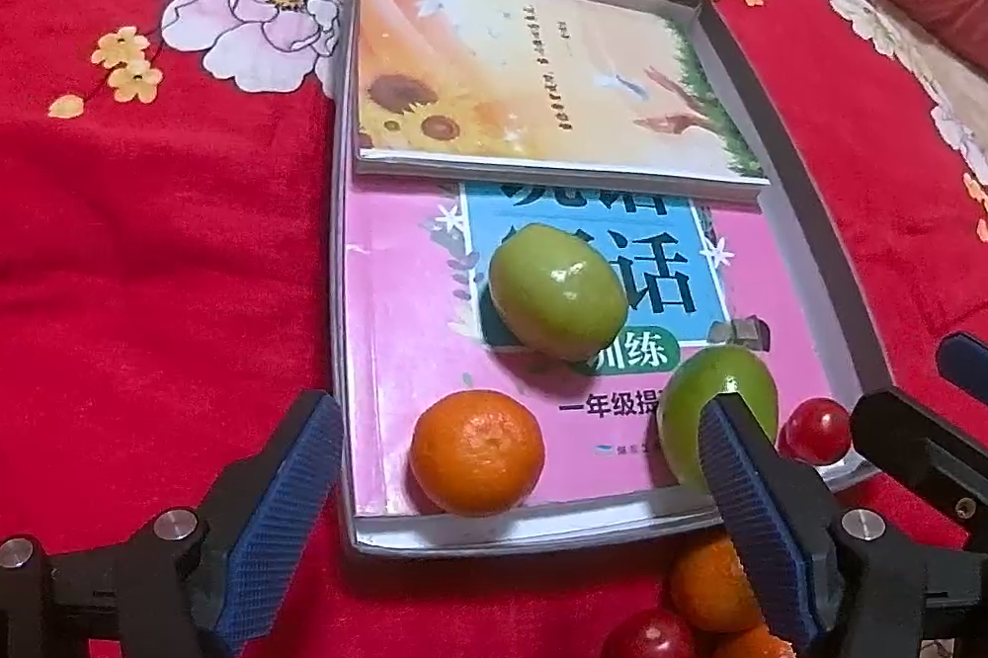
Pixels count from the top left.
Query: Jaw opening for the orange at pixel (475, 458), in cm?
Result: 3.8
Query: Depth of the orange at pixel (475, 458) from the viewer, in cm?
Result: 16.1
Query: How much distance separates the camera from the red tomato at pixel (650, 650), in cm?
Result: 15.8
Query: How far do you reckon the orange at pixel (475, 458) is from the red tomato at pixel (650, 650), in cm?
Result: 8.7
